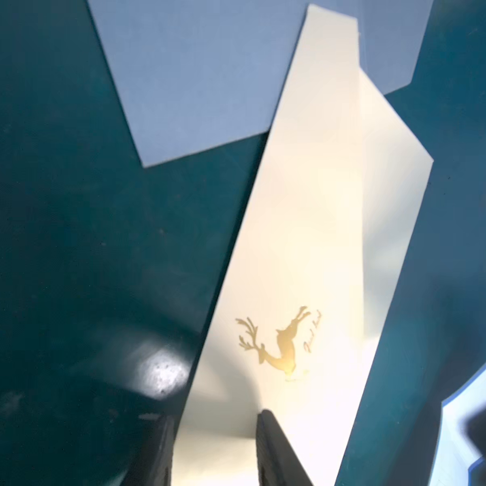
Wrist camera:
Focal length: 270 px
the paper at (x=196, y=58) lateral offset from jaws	0.5 cm to the left
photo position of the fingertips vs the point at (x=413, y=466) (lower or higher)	higher
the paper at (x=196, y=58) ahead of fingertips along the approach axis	3.1 cm
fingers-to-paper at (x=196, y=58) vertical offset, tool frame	10.1 cm up
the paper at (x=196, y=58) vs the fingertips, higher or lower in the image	higher
